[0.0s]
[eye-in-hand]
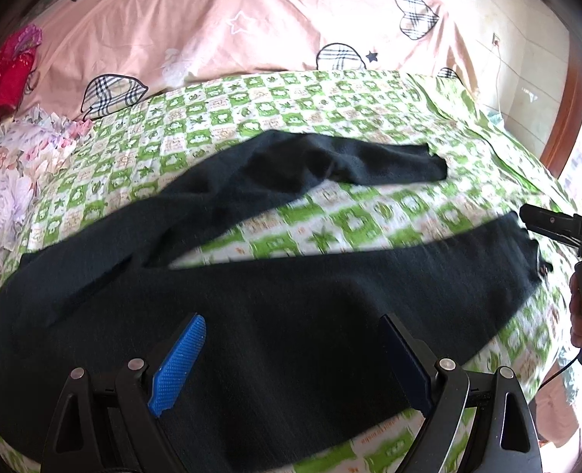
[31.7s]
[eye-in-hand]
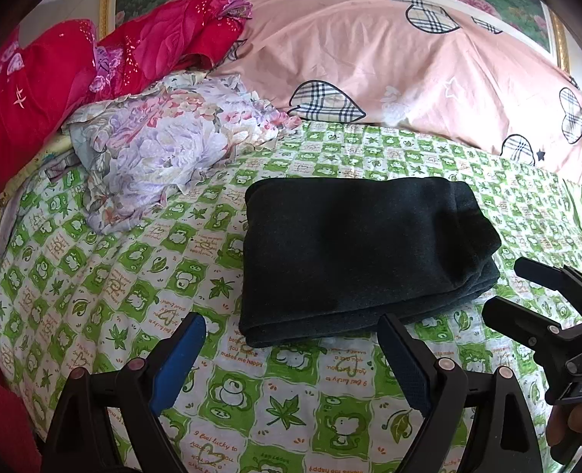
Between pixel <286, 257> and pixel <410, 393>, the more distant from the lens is pixel <286, 257>.
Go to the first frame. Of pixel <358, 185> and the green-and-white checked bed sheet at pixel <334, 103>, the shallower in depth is pixel <358, 185>.
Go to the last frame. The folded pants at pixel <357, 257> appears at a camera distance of 17.0 cm.
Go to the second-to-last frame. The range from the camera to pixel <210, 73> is 38.5 cm.
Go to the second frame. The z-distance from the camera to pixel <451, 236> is 18.2 cm.
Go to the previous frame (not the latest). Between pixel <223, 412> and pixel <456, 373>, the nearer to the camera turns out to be pixel <456, 373>.
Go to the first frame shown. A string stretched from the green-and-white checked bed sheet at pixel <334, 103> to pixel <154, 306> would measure 46.1 cm.
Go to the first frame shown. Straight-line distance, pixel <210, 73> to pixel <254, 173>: 32.1 cm.
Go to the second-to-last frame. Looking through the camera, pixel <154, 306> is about 14.5 cm away.
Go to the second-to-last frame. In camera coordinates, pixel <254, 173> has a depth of 26.1 cm.
